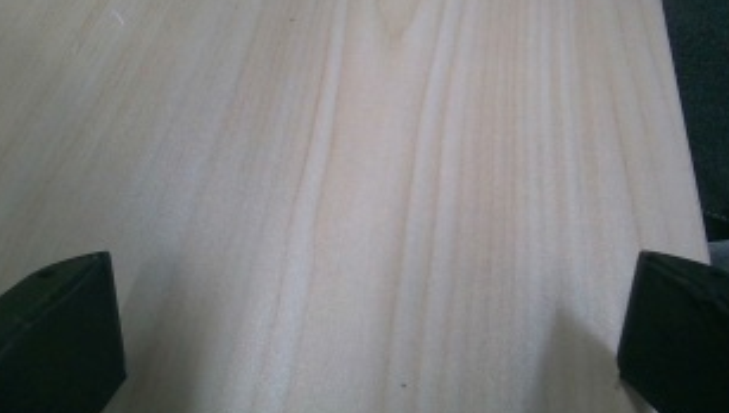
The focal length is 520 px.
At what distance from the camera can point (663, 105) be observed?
0.464 feet

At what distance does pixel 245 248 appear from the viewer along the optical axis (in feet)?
0.356

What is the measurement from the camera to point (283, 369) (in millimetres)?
96

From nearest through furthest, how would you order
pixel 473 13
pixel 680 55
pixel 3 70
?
pixel 3 70
pixel 473 13
pixel 680 55

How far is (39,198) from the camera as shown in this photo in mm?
109

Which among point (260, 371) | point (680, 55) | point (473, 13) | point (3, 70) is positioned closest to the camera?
point (260, 371)

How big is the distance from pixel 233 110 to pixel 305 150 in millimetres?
21

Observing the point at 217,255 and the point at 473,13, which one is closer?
the point at 217,255

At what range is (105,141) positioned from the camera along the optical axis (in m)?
0.118

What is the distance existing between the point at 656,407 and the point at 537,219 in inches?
1.72

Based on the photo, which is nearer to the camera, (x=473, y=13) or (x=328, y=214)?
(x=328, y=214)

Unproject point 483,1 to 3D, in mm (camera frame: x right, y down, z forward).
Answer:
(34, -59, 156)

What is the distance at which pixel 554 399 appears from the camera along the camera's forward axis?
0.099 meters

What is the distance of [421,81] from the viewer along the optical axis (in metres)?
0.138

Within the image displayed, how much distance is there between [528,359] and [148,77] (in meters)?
0.111

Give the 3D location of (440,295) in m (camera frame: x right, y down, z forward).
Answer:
(0.015, 0.019, 0.108)

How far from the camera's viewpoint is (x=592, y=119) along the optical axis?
13.7 cm

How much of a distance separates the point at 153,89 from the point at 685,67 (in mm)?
240

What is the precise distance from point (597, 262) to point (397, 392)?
53mm

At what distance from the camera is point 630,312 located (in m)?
0.080

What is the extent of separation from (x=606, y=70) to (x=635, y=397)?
87 millimetres

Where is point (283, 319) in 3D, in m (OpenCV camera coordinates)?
(-0.016, 0.023, 0.102)

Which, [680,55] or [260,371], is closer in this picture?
[260,371]
